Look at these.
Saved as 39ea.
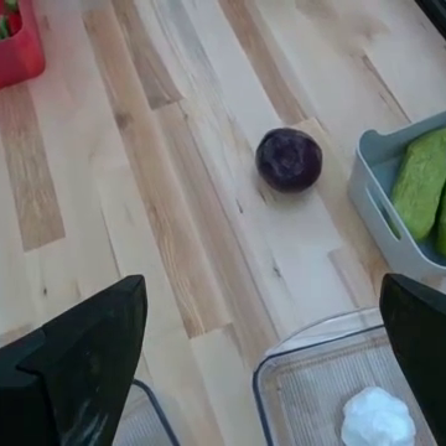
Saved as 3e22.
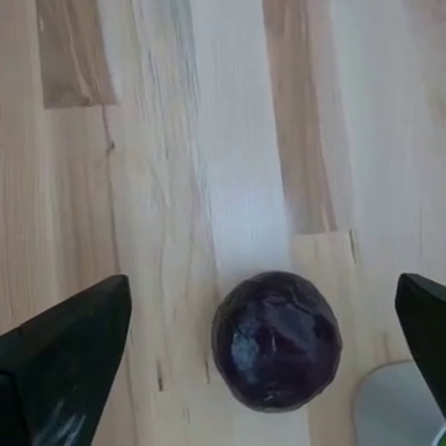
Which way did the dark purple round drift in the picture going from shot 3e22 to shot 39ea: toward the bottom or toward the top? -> toward the top
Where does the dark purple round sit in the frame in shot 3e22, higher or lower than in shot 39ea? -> lower
